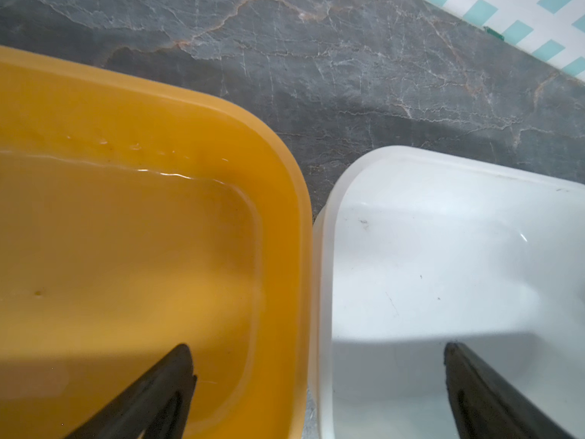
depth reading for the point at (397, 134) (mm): 211
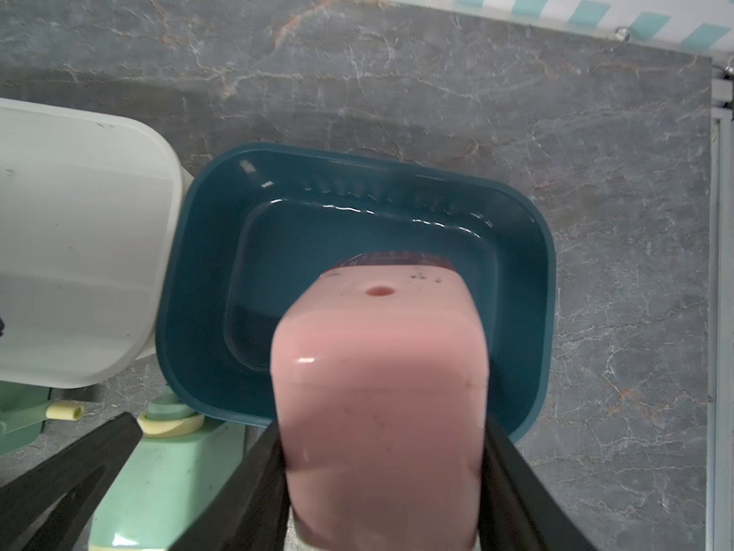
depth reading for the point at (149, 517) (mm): 173
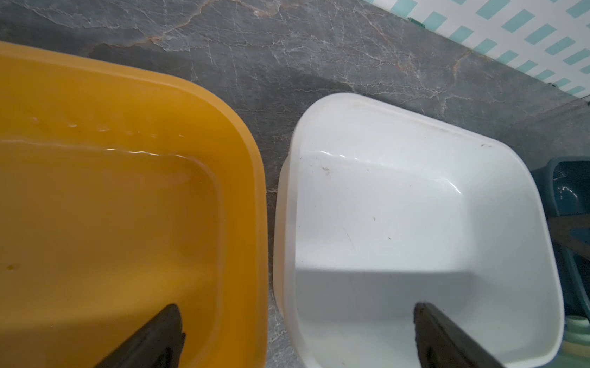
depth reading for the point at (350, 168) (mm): 222
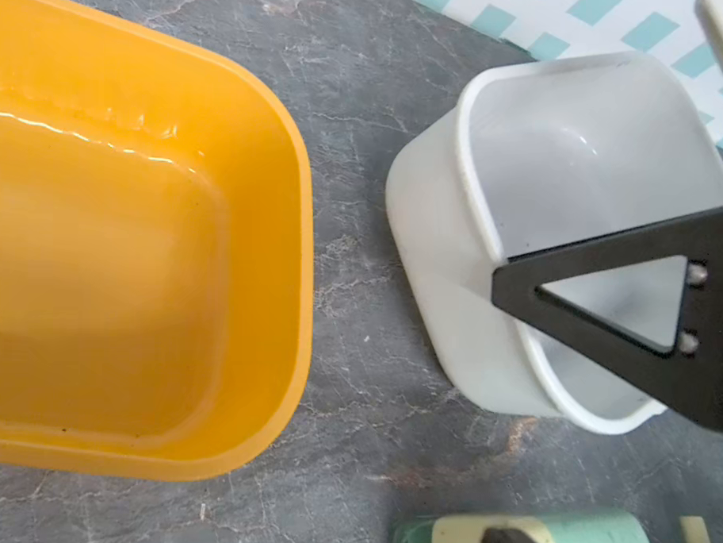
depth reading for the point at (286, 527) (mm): 234
